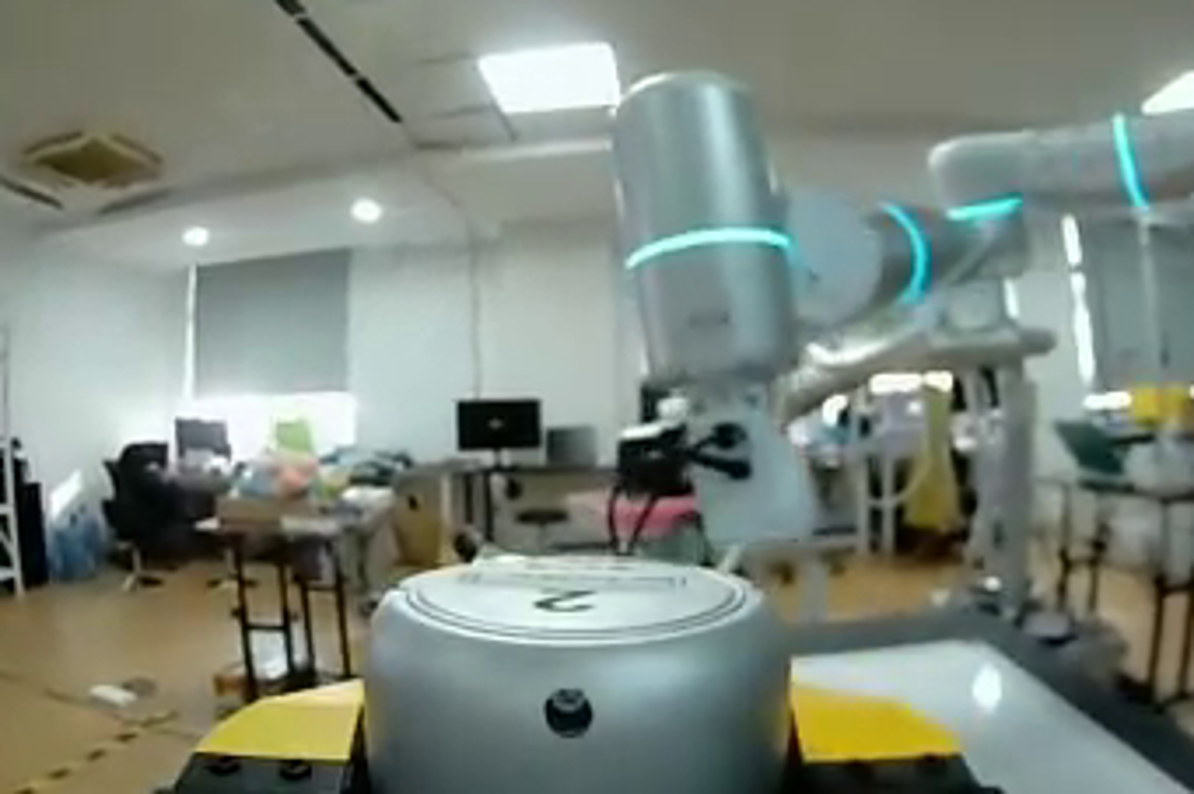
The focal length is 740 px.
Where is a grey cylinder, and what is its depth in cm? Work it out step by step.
Location: (702, 208)
Opposite edges: (625, 237), (782, 219)
Size in the image = sqrt((782 - 625)**2 + (237 - 219)**2) = 158 px
True size ~ 9.5 cm
Depth = focal length * true size / size in the image = 740 * 9.5 / 158 = 44.5 cm
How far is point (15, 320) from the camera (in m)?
4.00
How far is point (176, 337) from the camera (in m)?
5.54
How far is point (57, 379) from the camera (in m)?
4.37
